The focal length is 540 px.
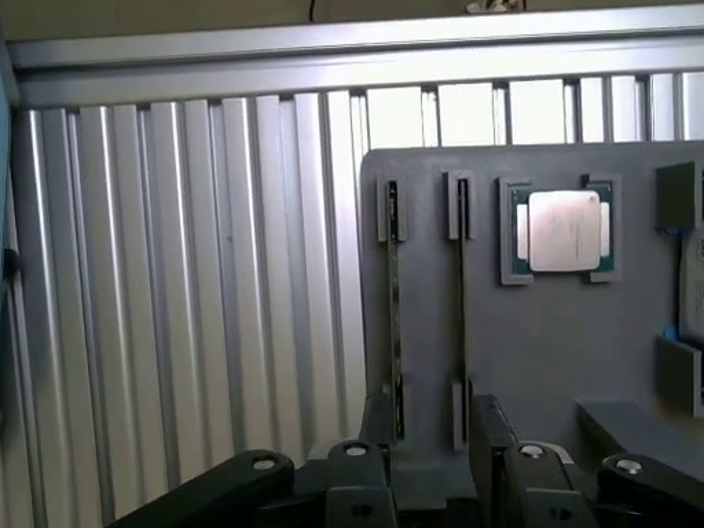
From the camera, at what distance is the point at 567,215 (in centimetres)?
27.6

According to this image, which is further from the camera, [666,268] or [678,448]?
[666,268]

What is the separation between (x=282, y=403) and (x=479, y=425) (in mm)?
202

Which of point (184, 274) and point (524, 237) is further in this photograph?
point (184, 274)

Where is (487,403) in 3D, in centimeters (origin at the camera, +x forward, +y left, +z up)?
(14.2, -3.6, -3.7)

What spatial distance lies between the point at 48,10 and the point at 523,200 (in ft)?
4.250

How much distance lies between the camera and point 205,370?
1.047 feet

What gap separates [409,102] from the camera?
302 millimetres

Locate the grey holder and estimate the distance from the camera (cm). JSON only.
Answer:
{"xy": [553, 359], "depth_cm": 29.5}

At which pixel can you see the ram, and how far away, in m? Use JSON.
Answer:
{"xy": [464, 290], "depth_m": 0.288}

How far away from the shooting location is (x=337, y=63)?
305 millimetres

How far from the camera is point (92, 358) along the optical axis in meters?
0.323

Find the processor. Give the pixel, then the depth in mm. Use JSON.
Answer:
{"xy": [560, 233], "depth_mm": 277}

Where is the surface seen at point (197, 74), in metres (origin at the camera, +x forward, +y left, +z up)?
(0.310, 0.087, 0.107)

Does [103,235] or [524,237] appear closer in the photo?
[524,237]

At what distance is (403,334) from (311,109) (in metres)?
0.137

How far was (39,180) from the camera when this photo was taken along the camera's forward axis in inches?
12.49

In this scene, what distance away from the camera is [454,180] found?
0.271m

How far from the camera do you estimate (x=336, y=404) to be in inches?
12.41

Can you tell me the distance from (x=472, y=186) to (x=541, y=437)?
0.148 metres
